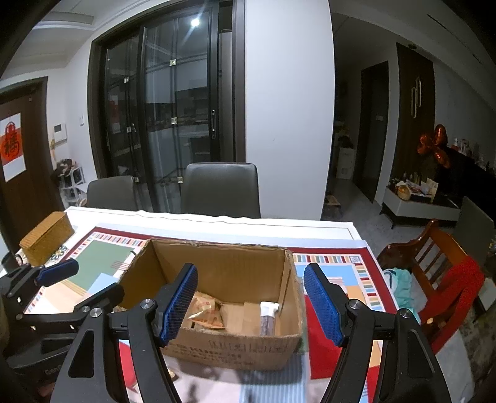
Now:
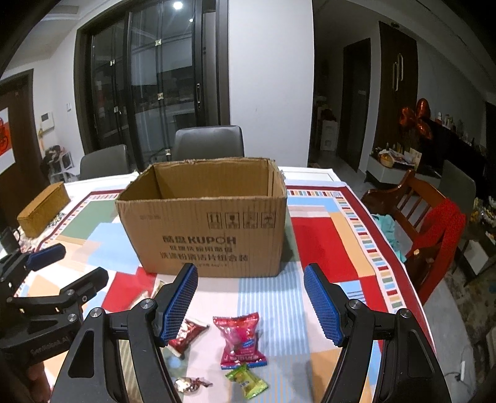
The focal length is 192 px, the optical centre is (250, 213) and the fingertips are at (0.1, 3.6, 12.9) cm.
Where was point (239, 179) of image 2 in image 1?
[250, 266]
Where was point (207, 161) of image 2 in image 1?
[213, 246]
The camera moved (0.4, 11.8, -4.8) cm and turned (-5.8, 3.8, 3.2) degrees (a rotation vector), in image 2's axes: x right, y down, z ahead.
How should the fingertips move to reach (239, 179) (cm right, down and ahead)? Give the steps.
Match in image 1: (250, 266)
Lens distortion: small
Without the rotation = (250, 266) rotated by (5.8, -3.8, -3.2) degrees = (240, 246)
Parallax in y = 246 - 179 = 67 px
Pixels from centre = 246 - 213 = 33 px
Depth = (focal length * move down - pixels from centre * move ahead) / parallax = (192 * 11.8 - 33 * (-4.8)) / 67 = (2265.6 - (-158.4)) / 67 = 2424 / 67 = 36.2 cm
Right of the camera: about -2.2 cm
Down from the camera: about -6.6 cm
Offset = (right, down, depth) - fingertips = (-2.2, -6.6, 36.2) - (0.1, 3.6, 12.9) = (-2.3, -10.2, 23.3) cm
Between the fingers? no
